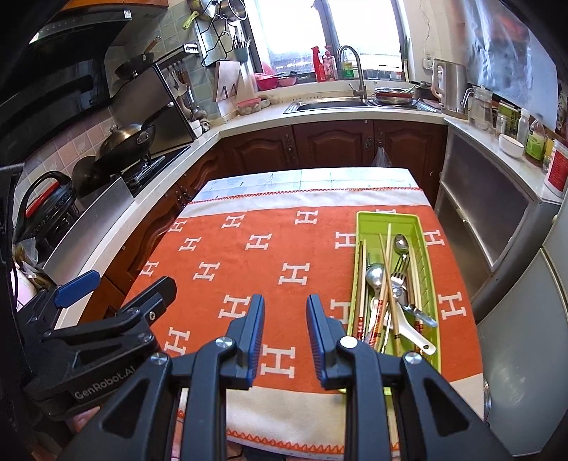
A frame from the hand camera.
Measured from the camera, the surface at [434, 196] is 961 millimetres away.
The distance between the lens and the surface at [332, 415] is 194 millimetres.
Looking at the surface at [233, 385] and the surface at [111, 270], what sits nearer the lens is the surface at [233, 385].
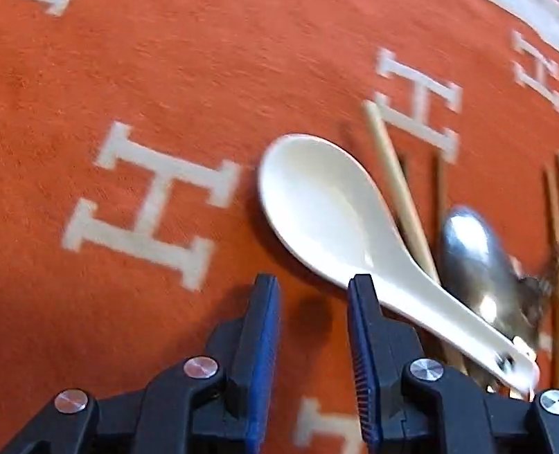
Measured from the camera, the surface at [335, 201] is 143 millimetres away.
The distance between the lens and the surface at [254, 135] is 147 millimetres.
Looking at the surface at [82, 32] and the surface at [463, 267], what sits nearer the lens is the surface at [82, 32].
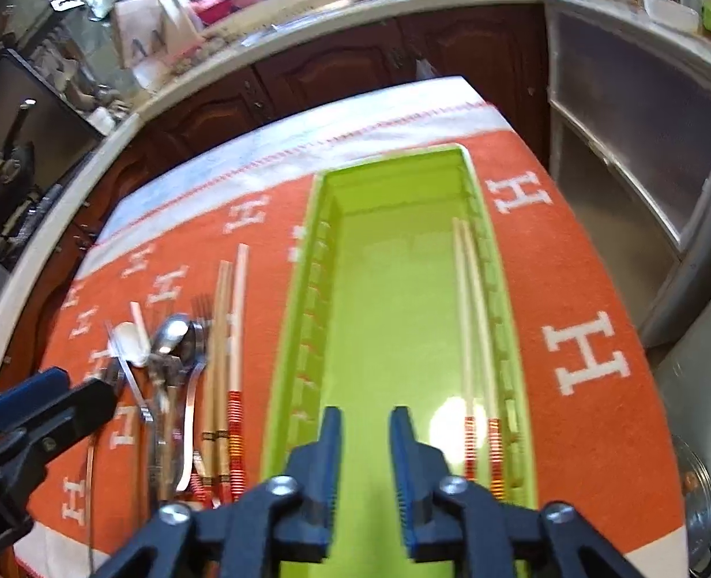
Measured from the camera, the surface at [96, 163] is 600 millimetres away.
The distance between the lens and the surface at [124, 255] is 426 millimetres.
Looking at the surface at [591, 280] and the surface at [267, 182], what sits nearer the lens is the surface at [591, 280].
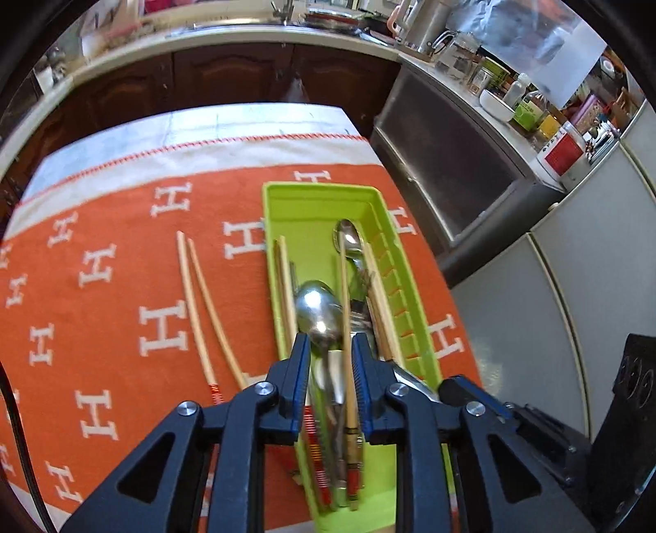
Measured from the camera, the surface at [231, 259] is 226 millimetres away.
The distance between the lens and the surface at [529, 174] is 368 millimetres.
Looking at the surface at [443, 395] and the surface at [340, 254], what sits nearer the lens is the surface at [443, 395].
